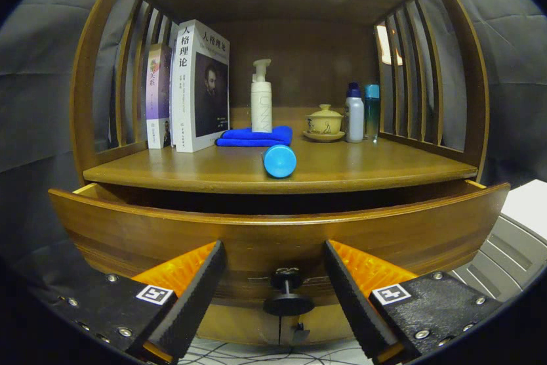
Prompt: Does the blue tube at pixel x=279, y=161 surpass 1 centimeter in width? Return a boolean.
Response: True

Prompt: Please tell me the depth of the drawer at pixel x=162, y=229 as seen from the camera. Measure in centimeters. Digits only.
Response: 14.0

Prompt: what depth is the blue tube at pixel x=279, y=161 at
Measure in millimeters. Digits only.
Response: 215

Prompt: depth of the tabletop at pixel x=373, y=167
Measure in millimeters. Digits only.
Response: 250

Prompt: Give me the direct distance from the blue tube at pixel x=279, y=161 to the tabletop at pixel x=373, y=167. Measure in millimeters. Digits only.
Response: 125

